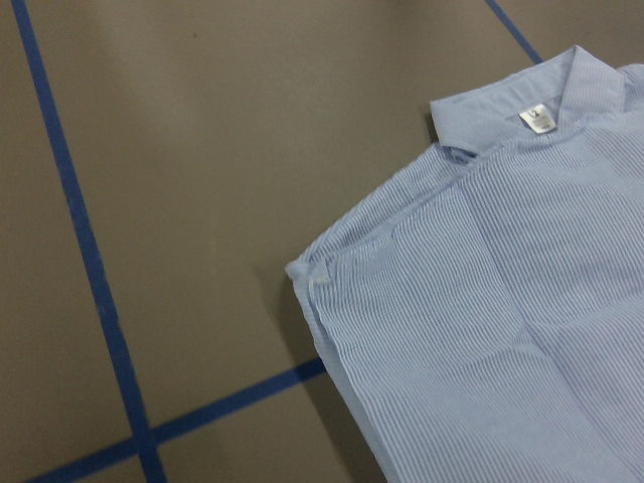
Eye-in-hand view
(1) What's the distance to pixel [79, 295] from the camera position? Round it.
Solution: 0.28m
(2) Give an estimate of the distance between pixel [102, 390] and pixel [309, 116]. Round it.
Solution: 0.23m
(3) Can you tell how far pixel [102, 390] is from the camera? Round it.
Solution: 0.26m
